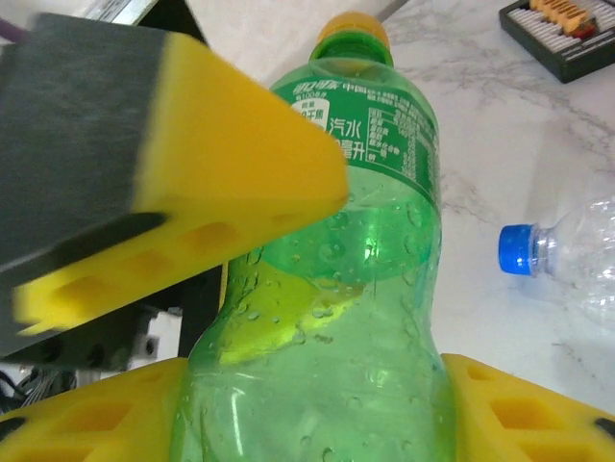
> A point further along the ray from the bottle near (317, 365) past the blue cap near (515, 236) lies on which side of the blue cap near (515, 236), left or right?
right
> Relative to the blue cap near (515, 236), is steering to the right a move away from or toward it?
toward
> If a second camera were placed far out along the first camera's view direction, facing back at it, which object would it see as closer, the bottle near (317, 365) or the blue cap near (515, 236)?
the blue cap
